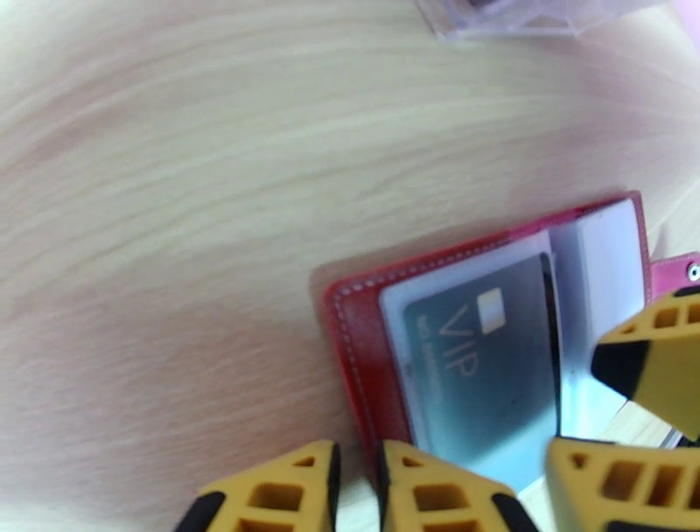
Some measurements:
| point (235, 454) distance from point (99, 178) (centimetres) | 8.0 |
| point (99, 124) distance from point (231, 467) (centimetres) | 9.7 |
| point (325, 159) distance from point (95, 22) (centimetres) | 8.5 |
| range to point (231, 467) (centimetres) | 8.6 |
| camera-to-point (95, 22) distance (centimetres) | 6.4 |
